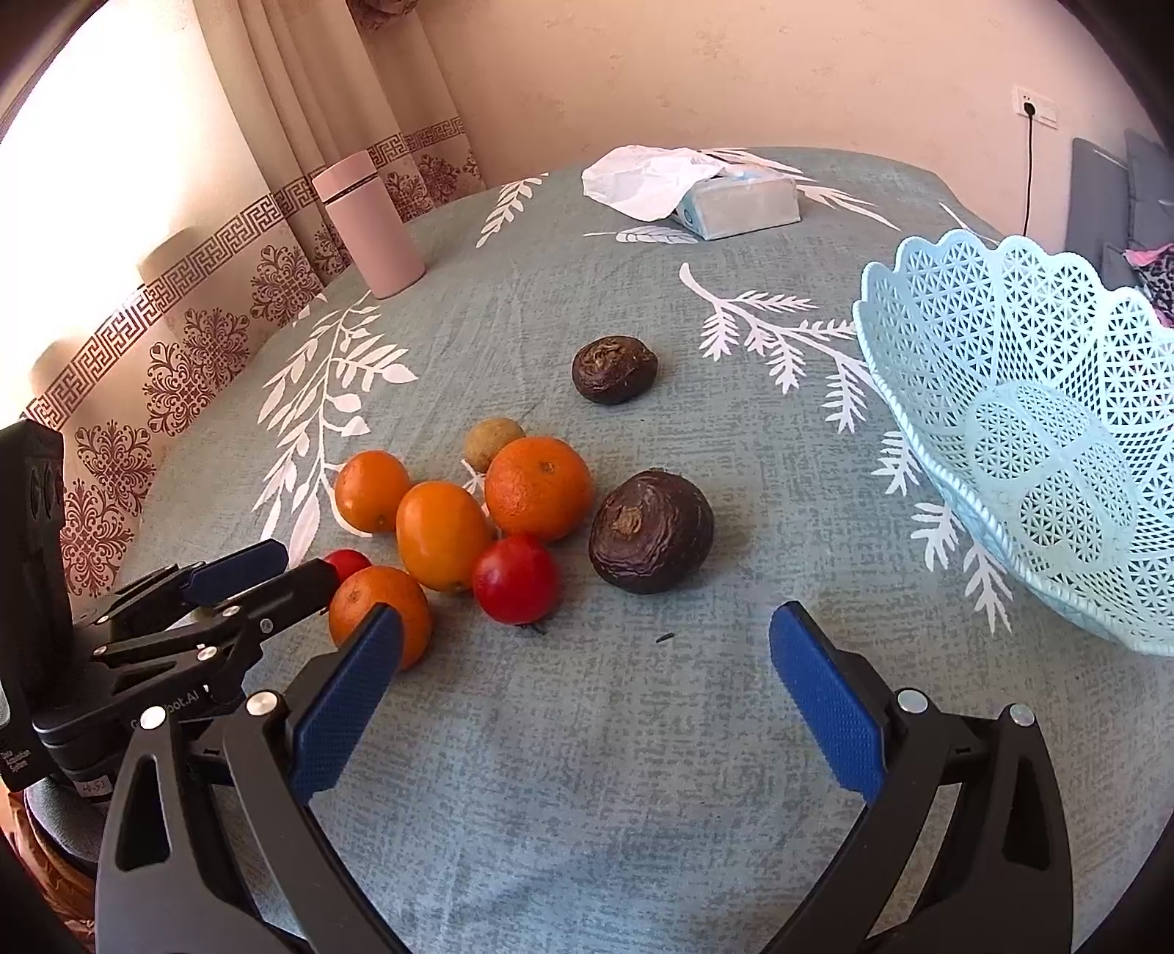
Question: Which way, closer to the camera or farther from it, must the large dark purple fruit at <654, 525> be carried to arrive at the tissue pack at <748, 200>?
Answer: Farther.

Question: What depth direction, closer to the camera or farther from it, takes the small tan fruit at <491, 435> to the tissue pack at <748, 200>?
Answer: Farther.

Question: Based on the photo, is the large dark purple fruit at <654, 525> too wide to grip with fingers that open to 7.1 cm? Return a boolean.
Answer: False

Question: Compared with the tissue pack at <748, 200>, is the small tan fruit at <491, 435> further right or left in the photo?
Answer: Left.

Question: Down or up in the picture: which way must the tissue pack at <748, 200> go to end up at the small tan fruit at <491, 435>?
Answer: Down.

